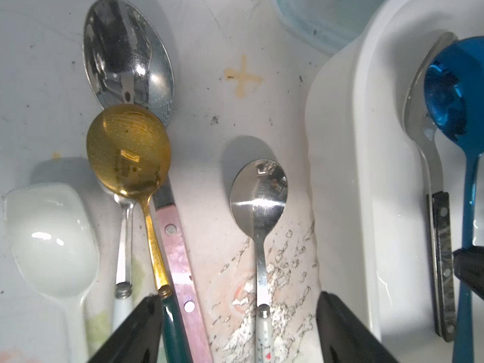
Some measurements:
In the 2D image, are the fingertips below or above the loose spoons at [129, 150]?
Below.

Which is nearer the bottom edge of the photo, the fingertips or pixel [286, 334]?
Pixel [286, 334].

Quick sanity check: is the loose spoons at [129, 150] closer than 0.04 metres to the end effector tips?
Nope.

